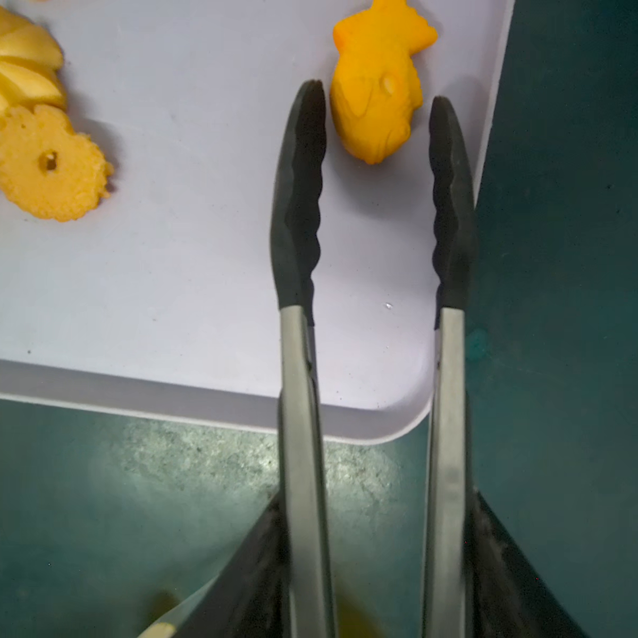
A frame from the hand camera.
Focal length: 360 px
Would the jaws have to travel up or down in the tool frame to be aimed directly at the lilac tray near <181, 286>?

Up.

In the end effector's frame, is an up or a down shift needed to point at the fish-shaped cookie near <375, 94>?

Up.

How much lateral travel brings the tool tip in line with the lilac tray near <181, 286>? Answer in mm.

Left by 90 millimeters.

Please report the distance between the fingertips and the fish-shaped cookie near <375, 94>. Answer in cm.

13.5 centimeters.

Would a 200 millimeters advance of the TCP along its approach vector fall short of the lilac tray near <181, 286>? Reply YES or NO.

NO.

